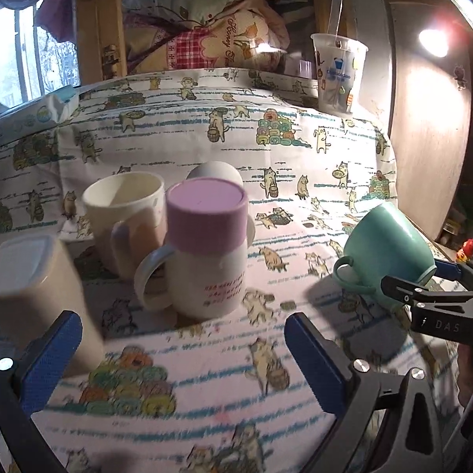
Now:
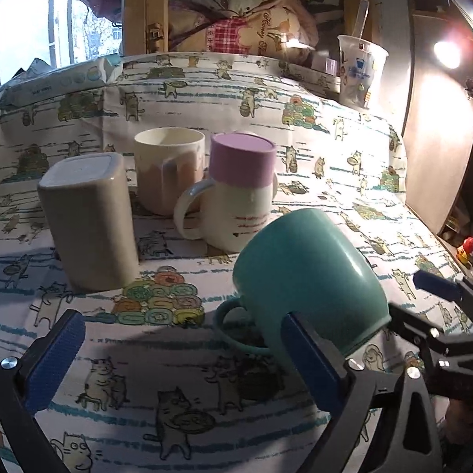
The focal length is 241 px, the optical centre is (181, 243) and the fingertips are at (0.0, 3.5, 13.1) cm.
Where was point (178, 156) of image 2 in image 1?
[131, 217]
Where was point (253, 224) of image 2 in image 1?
[226, 291]
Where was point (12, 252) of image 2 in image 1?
out of view
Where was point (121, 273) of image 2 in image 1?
[83, 363]
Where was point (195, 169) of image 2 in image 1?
[155, 225]
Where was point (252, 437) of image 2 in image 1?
out of view
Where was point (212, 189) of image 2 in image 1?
[174, 257]
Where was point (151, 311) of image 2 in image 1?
[119, 401]
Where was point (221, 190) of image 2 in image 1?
[183, 258]
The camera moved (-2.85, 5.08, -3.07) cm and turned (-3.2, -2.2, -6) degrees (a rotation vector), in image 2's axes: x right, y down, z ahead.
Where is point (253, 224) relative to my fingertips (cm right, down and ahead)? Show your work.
In image 1: (226, 291)
Lens distortion: small
Corrected for the turn = (226, 291) rotated by (3.2, 2.2, 6) degrees = (231, 282)
Parallax in y = 282 - 224 = 58 px
Pixels from centre = 282 - 243 = 39 px
Depth = (focal length * move down - pixels from centre * move ahead) / parallax = (241 * 5.08 - 39 * (-3.07)) / 58 = (1224.28 - (-119.73)) / 58 = 1344.01 / 58 = 23.2 cm
Right of the camera ~ 7.1 cm
Down from the camera ~ -1.9 cm
Offset = (right, down, depth) - fingertips = (7.1, -1.9, 23.2) - (0.0, 3.5, 13.1) = (7.1, -5.4, 10.1) cm
Between the fingers? no
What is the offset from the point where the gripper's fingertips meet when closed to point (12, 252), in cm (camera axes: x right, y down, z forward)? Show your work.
In image 1: out of view, so can't triangulate
Estimated depth ~ 24.3 cm
Right of the camera ~ -20.7 cm
Down from the camera ~ 1.1 cm
Offset = (right, down, depth) - fingertips = (-20.7, 1.1, 24.3) - (0.0, 3.5, 13.1) = (-20.7, -2.4, 11.2) cm
Between the fingers? no
